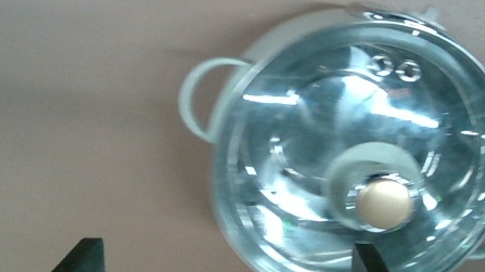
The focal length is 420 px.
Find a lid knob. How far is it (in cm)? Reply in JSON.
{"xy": [384, 203], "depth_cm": 27.8}
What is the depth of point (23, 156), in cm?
46.4
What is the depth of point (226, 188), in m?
0.336
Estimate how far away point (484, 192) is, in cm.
35.4
